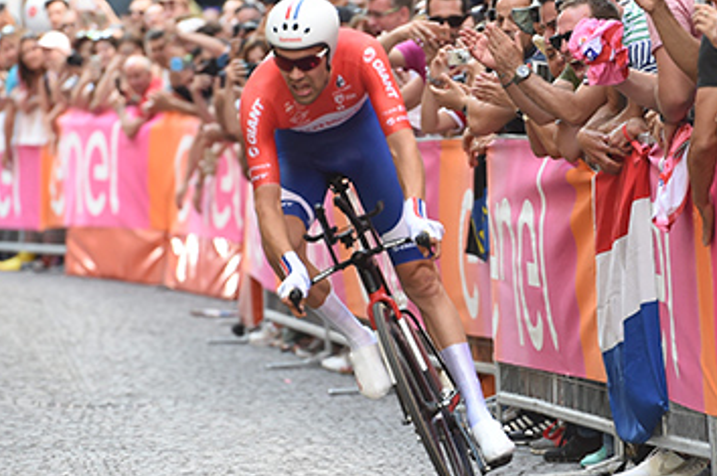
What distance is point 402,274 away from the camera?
1606 cm

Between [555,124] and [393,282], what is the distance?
240 inches

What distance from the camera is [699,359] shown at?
616 inches

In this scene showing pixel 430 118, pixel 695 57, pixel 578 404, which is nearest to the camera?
pixel 695 57

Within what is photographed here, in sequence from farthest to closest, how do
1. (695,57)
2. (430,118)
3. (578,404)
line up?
(430,118) > (578,404) > (695,57)

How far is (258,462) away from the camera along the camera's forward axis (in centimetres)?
1766

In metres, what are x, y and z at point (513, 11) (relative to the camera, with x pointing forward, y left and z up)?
(19.51, -0.80, 1.16)

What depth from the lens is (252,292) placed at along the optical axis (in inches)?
1191

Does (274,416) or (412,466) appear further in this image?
(274,416)

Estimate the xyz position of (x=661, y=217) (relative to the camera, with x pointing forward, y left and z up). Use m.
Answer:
(15.96, -1.27, 0.09)

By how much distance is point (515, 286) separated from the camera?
19556 mm

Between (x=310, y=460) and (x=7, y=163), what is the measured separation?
2425cm

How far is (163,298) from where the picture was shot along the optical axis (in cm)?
3582

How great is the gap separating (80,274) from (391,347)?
26.6 metres

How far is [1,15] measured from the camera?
44.1 m

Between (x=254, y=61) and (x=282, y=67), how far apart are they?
12.6 meters

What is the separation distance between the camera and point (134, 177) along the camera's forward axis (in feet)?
125

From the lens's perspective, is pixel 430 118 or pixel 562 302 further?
pixel 430 118

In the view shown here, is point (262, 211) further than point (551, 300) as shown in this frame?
No

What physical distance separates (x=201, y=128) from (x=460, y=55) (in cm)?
1605

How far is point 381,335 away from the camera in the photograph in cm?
1450

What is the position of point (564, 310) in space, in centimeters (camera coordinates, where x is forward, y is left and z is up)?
(1829, -99, -35)

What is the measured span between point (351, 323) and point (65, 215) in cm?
2527
